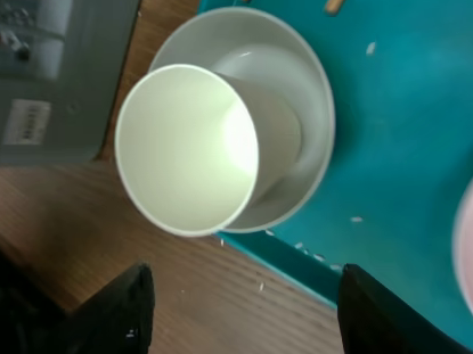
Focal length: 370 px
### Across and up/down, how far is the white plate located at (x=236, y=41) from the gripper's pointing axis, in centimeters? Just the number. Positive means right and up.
[-0.6, 3.7]

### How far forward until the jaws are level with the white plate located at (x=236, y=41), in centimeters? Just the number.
15.5

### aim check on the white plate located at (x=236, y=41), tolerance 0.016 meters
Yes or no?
no

